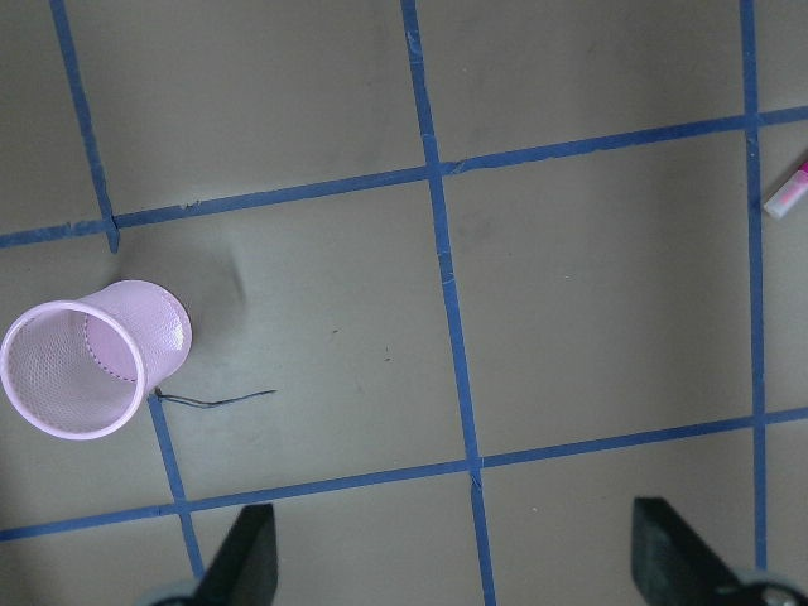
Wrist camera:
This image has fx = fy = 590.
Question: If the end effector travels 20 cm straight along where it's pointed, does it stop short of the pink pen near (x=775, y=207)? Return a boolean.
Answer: true

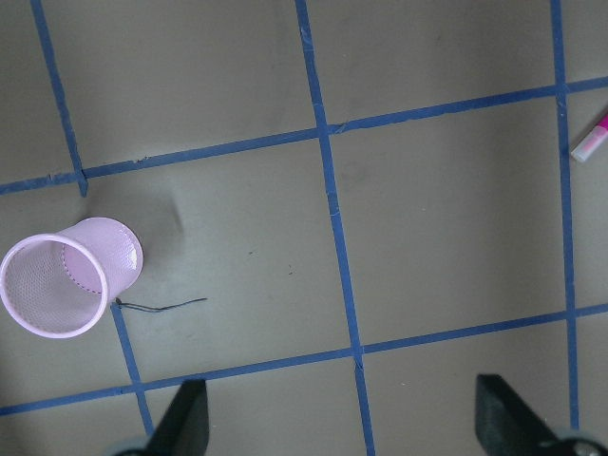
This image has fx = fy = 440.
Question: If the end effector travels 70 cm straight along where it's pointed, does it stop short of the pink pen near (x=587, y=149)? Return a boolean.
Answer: false

